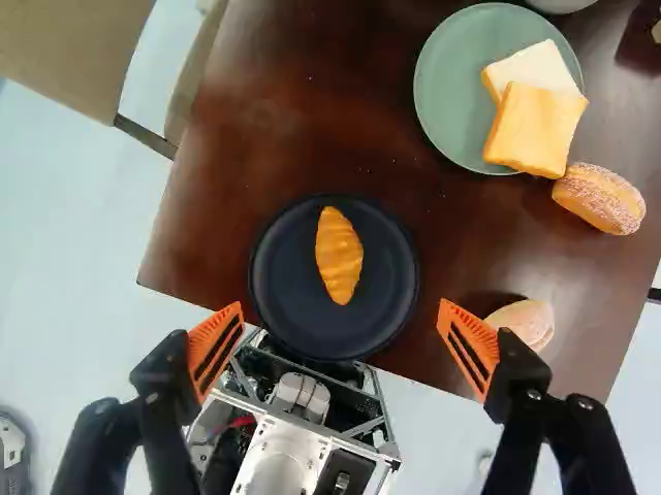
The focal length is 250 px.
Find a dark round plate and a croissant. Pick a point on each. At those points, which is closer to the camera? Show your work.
Dark round plate: pixel (324, 330), depth ≈ 38.4 cm
Croissant: pixel (338, 248), depth ≈ 33.2 cm
Depths: 33.2 < 38.4
Closer to the camera: croissant
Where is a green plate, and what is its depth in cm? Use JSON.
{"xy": [455, 108], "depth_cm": 36.9}
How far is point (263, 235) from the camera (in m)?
0.371
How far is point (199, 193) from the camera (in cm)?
38.4
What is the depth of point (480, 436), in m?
1.135
